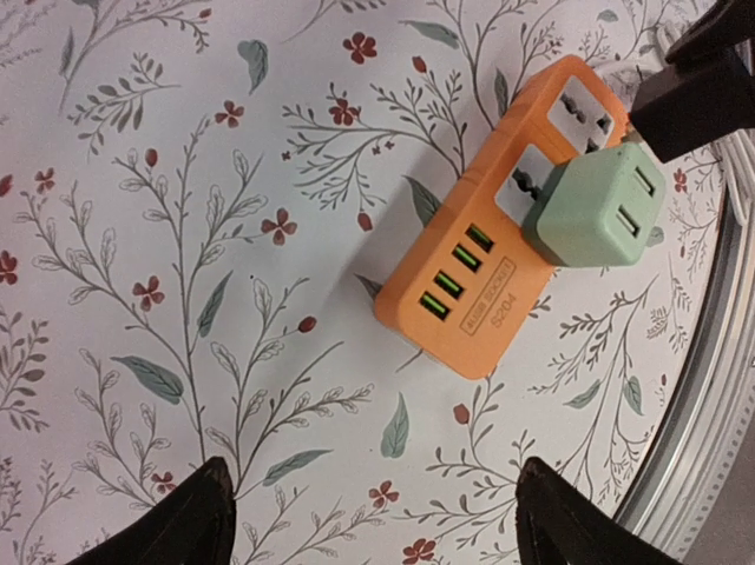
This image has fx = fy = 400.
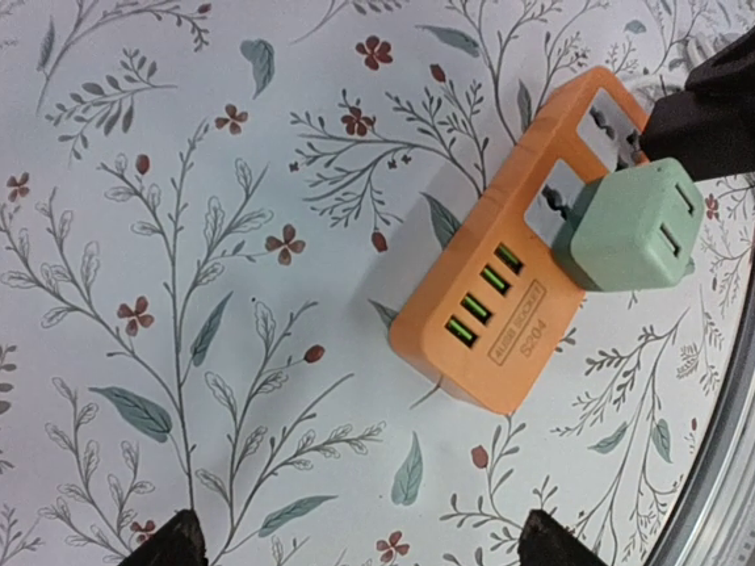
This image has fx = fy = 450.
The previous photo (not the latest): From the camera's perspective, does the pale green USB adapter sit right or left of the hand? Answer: Right.
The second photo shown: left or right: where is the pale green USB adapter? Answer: Right.
